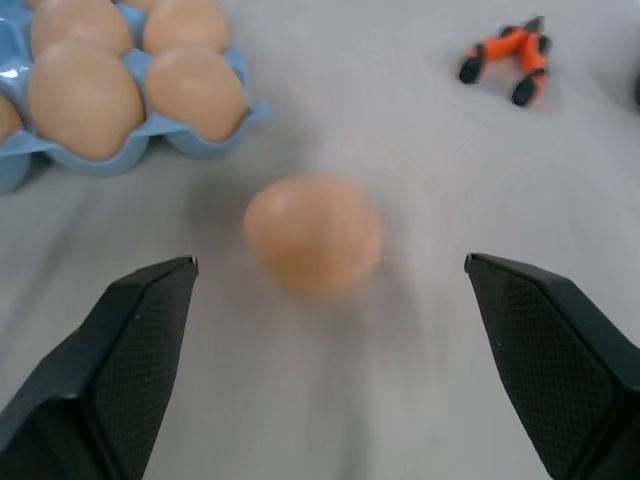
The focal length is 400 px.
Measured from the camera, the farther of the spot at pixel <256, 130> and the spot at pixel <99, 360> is the spot at pixel <256, 130>.
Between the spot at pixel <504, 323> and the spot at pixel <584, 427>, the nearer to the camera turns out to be the spot at pixel <584, 427>.
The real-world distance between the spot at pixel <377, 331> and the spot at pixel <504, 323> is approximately 6 centimetres.
